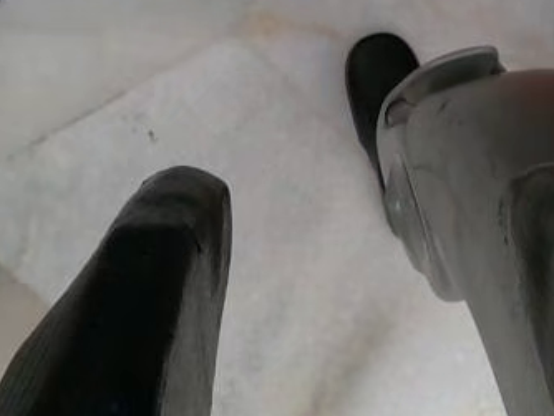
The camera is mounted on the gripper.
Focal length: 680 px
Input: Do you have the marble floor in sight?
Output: yes
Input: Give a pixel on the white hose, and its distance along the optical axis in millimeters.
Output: white hose not found
